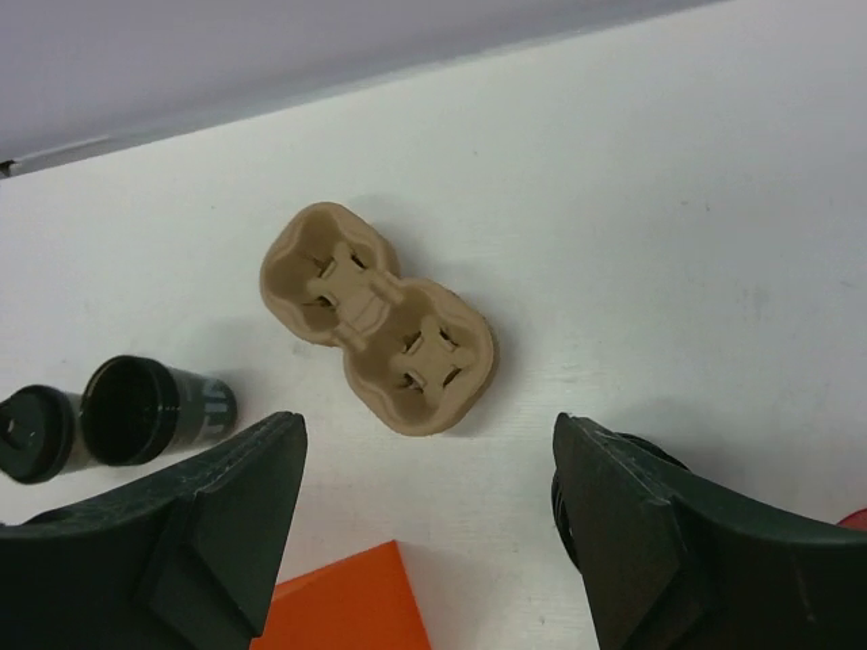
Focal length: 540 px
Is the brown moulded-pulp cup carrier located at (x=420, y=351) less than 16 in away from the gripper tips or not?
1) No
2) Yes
2) Yes
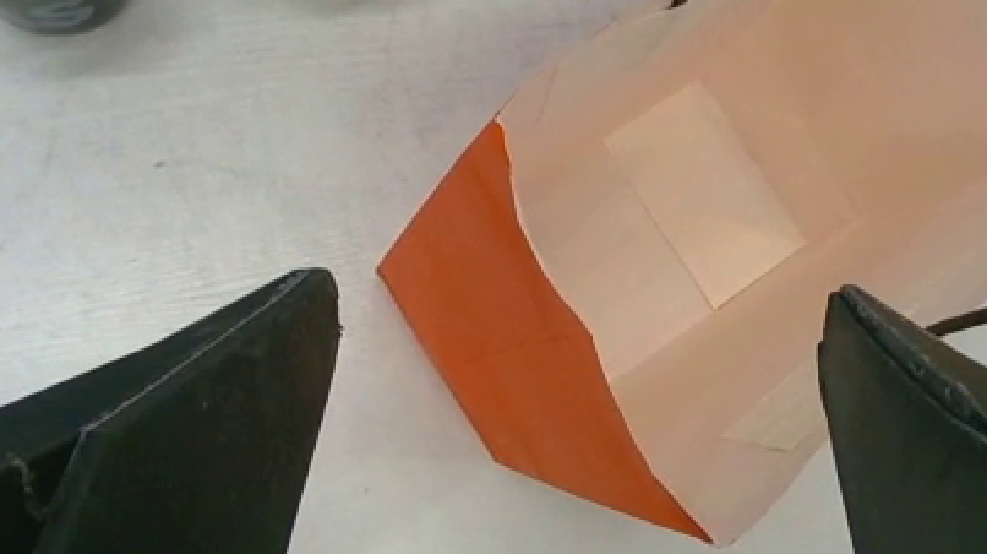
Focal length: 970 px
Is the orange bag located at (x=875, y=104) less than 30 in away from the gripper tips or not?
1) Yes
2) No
1) Yes
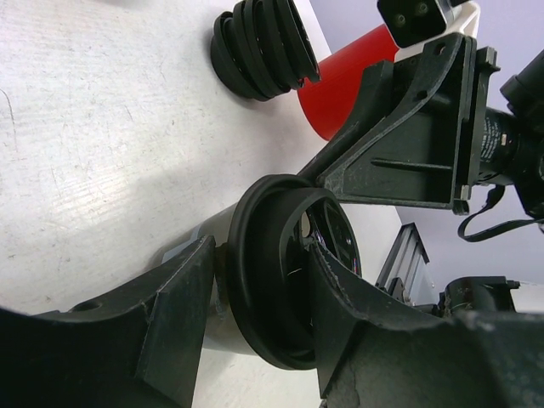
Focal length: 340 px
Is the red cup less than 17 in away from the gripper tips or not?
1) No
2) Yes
2) Yes
